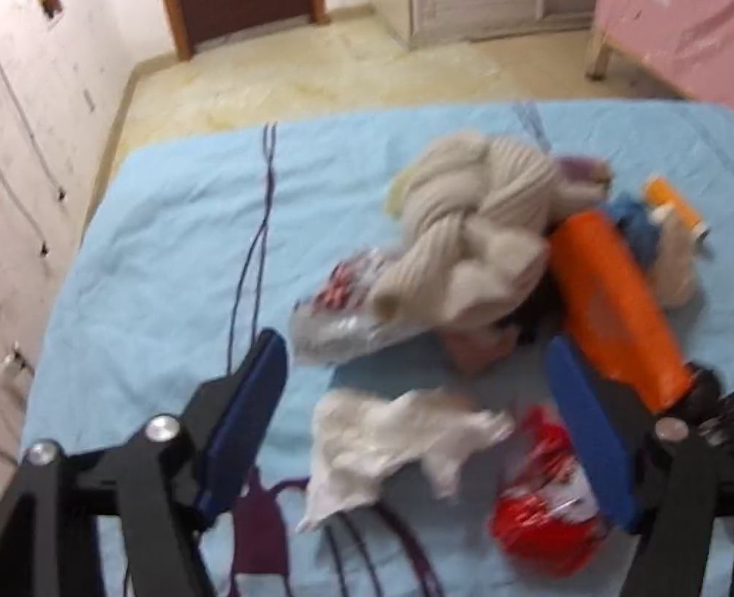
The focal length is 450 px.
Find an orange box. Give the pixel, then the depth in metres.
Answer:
[616, 310], 0.161 metres

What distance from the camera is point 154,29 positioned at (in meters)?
1.976

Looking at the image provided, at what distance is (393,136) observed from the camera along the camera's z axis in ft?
1.030

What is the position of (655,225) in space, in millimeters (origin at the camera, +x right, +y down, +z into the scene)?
(131, -30, 175)

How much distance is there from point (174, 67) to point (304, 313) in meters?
2.553

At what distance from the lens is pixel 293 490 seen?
179 millimetres

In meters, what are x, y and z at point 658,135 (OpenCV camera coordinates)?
(0.237, -0.127, 0.295)

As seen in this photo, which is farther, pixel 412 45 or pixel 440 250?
pixel 412 45

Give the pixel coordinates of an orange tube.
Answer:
[674,208]

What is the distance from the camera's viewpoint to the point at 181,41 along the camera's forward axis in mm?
2062

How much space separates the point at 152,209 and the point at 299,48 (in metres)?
2.163

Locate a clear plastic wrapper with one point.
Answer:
(337, 318)

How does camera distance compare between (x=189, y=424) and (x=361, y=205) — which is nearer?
(x=189, y=424)

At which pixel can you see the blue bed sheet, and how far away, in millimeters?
(175, 266), 261 millimeters

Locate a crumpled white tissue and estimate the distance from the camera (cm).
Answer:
(403,443), 16.6 cm

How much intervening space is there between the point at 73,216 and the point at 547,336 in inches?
58.31

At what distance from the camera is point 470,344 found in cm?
19.2

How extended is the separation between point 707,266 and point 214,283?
0.297m

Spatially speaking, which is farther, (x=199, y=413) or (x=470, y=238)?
(x=470, y=238)

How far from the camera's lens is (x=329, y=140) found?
318 mm

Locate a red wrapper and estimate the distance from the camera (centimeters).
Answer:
(546, 509), 13.9 centimeters

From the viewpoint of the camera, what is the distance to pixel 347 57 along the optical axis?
1952mm

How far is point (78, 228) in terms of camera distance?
1.248 meters
